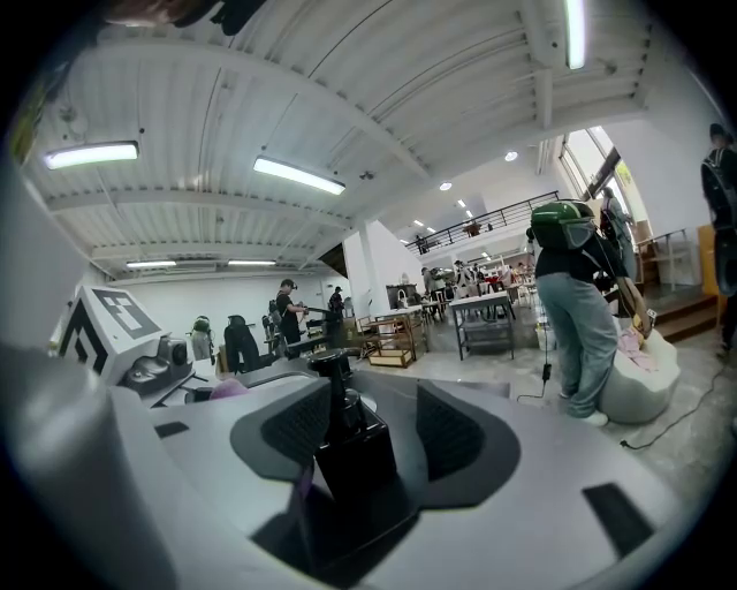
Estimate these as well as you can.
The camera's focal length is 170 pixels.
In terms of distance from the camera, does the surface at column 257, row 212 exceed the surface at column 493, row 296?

Yep

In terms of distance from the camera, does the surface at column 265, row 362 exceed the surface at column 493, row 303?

Yep

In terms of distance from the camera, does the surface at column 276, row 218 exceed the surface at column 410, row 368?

Yep

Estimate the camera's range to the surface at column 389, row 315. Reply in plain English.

It's 2.89 m away.

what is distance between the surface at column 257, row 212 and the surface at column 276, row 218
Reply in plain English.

Roughly 0.41 m.

